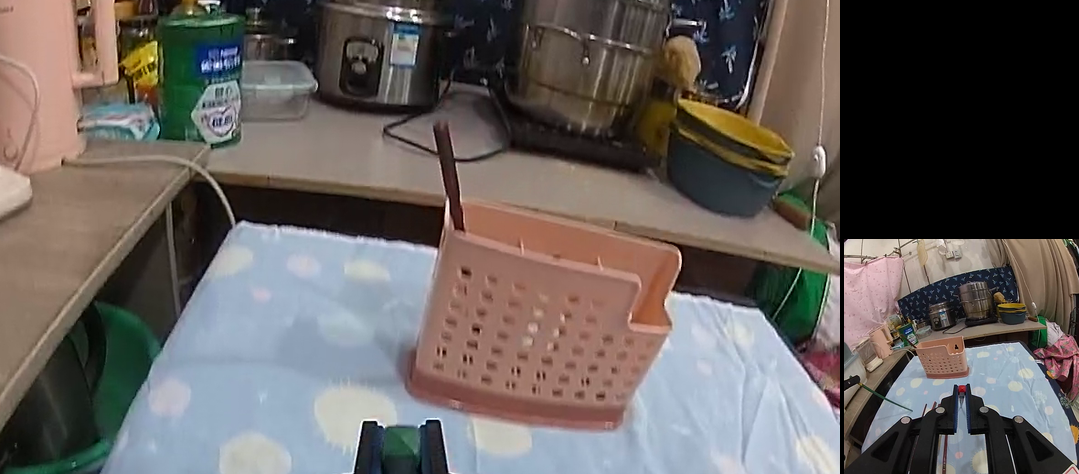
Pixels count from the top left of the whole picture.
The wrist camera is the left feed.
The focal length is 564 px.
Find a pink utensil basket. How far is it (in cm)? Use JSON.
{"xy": [537, 318], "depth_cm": 38.0}
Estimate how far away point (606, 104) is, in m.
0.873
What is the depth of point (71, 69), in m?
0.573
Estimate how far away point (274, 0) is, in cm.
113.8
